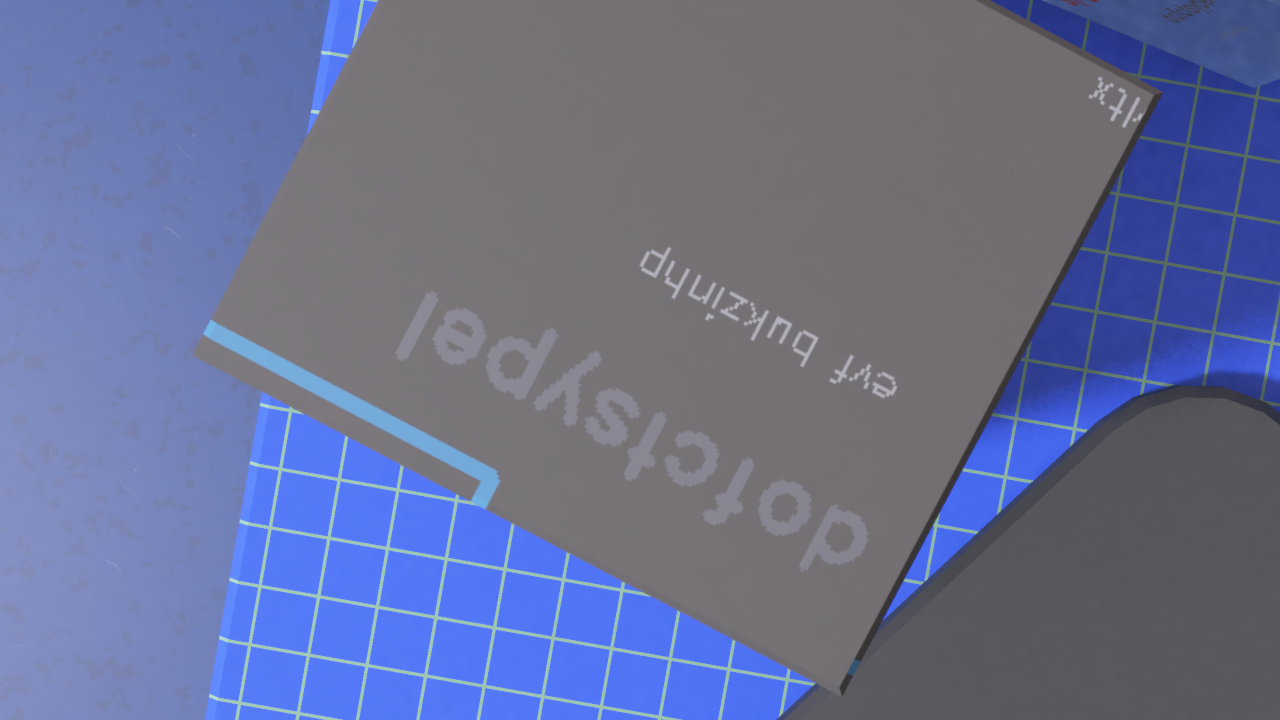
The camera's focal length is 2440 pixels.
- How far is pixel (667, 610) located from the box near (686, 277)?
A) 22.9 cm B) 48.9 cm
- A)
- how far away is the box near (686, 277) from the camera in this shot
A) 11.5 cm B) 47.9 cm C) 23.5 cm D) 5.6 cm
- C)
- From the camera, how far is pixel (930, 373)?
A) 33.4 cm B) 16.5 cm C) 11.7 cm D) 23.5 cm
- D)
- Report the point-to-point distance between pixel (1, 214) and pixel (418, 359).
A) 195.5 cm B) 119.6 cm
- B)
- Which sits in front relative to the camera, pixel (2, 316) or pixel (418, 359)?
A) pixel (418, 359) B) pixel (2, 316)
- A)
